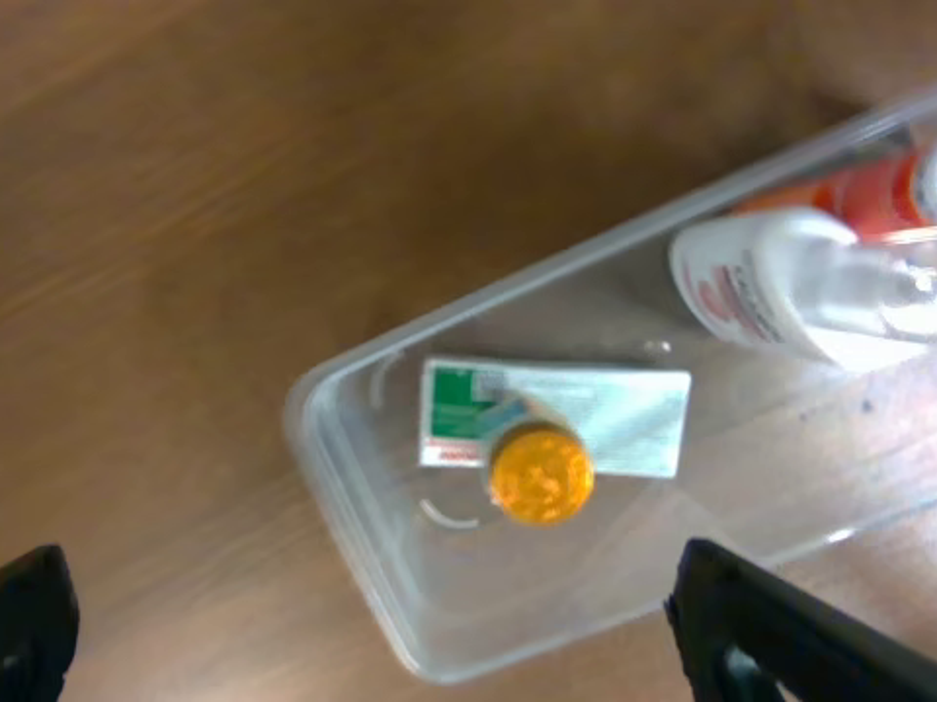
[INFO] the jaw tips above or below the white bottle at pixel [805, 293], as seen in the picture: below
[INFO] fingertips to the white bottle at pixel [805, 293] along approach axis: 12.4 cm
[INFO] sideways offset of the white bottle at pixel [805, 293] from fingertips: 14.0 cm right
